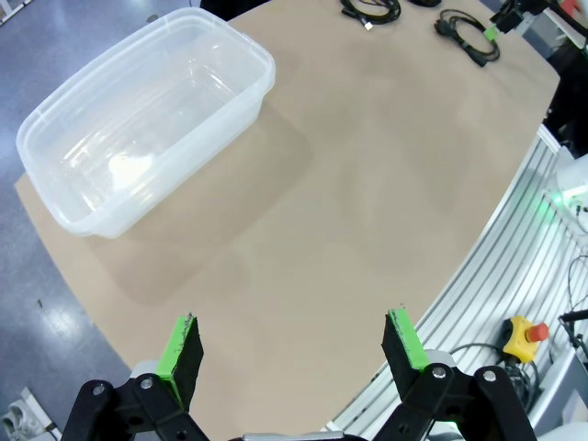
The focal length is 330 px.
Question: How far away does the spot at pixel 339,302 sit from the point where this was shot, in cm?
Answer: Approximately 43.1 centimeters.

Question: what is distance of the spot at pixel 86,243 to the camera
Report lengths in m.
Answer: Approximately 0.409 meters.

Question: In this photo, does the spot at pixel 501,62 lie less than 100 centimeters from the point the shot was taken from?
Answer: Yes.

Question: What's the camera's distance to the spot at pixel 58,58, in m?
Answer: Approximately 1.523 meters.

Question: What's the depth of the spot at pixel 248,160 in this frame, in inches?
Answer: Approximately 18.6 inches.

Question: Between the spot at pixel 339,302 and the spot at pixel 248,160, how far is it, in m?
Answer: Approximately 0.237 meters.

